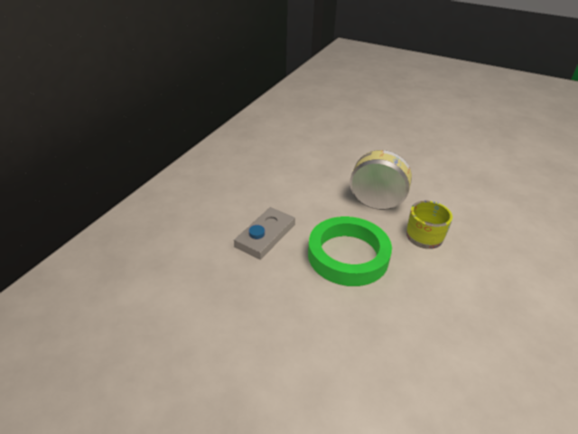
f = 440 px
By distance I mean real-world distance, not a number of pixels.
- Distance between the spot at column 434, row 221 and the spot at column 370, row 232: 0.103 m
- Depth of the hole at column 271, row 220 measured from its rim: 0.004 m
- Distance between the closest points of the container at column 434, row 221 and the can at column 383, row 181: 0.023 m
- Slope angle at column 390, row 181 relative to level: 90°
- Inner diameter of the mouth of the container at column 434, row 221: 0.048 m
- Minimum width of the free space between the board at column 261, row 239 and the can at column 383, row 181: 0.098 m
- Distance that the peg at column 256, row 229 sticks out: 0.007 m
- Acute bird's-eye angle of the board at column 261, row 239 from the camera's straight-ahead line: 31°
